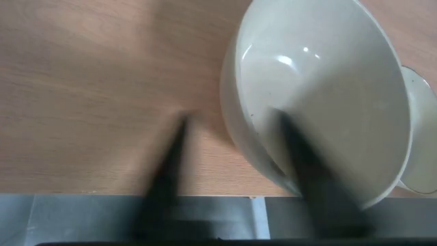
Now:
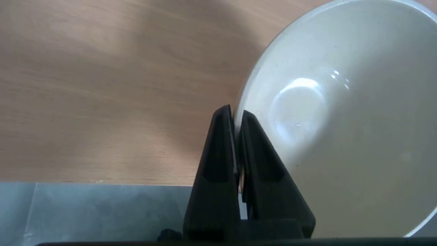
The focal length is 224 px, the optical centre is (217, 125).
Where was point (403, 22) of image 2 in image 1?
out of view
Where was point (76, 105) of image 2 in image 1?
[66, 104]
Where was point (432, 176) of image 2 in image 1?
out of view
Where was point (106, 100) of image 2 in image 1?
[102, 98]
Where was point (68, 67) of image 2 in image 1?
[58, 60]
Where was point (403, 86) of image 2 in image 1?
out of view
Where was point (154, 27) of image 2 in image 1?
[157, 16]
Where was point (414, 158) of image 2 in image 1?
out of view
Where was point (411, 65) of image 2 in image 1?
out of view
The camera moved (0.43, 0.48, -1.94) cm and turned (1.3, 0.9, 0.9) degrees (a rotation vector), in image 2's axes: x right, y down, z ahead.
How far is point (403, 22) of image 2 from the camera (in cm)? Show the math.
Match in image 1: out of view, so can't triangulate
Estimated depth: about 13.1 cm
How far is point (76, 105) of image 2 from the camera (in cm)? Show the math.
Match in image 1: (66, 104)
Lens distortion: small
Corrected for the turn = (66, 104) rotated by (-1.3, -0.9, -0.9) degrees = (61, 111)
Shift in x = 61 - 76 = -15 px
Pixels from centre = 61 - 217 = -156 px
Depth = (focal length * move right - pixels from centre * move ahead) / shift = (224 * 0.43 - (-156) * (-1.94)) / (-15) = (96.32 - 302.64) / (-15) = -206.32 / (-15) = 13.8 cm
